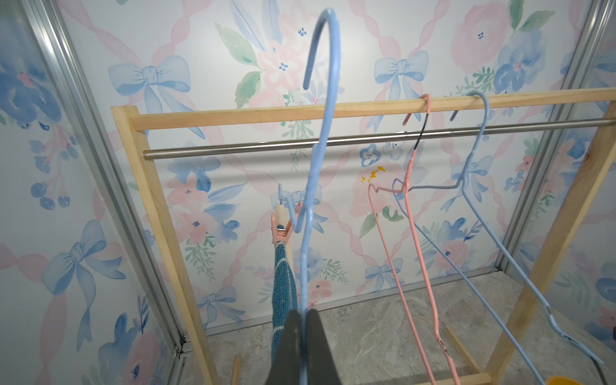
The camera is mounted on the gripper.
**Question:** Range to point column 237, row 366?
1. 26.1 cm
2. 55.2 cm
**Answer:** 2.

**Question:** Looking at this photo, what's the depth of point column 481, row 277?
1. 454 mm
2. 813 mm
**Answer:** 2.

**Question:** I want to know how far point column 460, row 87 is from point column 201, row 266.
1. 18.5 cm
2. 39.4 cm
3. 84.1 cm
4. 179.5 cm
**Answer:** 3.

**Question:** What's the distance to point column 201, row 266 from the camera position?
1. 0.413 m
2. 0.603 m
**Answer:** 2.

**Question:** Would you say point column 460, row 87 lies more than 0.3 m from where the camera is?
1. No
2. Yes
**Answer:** 2.

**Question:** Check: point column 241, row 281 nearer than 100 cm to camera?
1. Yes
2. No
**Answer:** 1.

